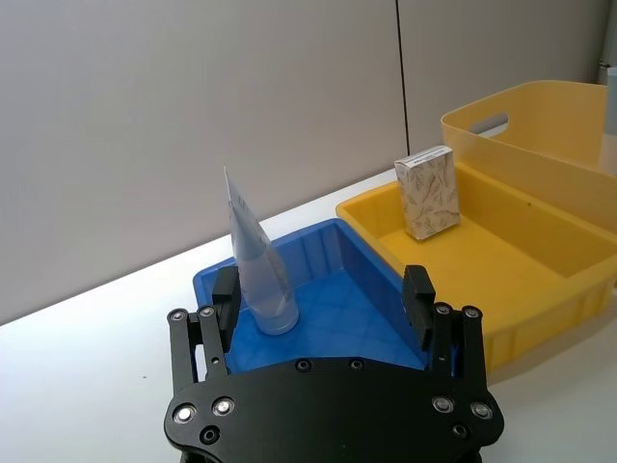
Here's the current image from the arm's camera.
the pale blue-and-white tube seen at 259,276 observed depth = 35.4 cm
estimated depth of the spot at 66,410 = 39.0 cm
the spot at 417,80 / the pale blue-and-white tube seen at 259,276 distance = 45.4 cm
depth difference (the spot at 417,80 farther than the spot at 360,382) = 51.0 cm
